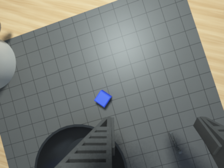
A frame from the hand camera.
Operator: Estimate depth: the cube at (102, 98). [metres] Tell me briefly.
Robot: From where the picture was taken, the cube at (102, 98) is about 0.185 metres away.
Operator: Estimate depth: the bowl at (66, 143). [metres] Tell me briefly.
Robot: From where the picture was taken, the bowl at (66, 143) is about 0.199 metres away.
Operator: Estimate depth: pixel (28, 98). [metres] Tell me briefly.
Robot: From where the picture was taken, pixel (28, 98) is about 0.214 metres away.
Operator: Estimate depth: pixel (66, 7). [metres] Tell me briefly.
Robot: From where the picture was taken, pixel (66, 7) is about 0.210 metres away.
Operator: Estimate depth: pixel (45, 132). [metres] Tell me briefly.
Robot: From where the picture was taken, pixel (45, 132) is about 0.210 metres away.
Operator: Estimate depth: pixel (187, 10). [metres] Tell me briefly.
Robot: From where the picture was taken, pixel (187, 10) is about 0.193 metres away.
